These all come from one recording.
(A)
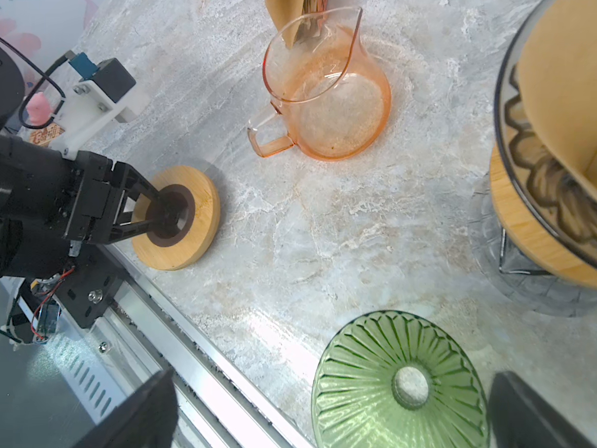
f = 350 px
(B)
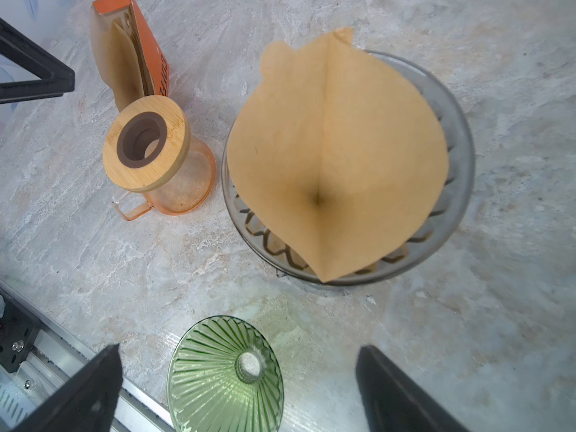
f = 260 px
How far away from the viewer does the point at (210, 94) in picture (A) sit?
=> 0.411m
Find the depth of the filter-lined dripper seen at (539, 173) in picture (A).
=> 0.103m
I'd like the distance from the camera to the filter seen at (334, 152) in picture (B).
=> 0.167m
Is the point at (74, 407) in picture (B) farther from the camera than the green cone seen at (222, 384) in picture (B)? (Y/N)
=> N
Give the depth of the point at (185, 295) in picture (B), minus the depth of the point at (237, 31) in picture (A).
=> -0.118m
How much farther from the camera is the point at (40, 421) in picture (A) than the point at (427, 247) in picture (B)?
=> 0.290m
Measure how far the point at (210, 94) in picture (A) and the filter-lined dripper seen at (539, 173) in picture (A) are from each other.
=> 0.379m
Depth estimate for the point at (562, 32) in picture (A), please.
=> 0.101m
